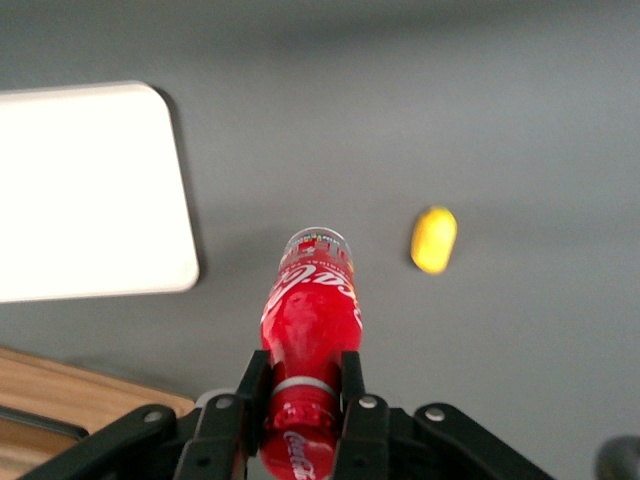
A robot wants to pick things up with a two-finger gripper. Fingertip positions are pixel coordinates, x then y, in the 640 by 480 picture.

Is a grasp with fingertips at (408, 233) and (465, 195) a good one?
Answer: No

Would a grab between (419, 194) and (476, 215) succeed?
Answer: No

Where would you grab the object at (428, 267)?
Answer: [[402, 238], [457, 237]]

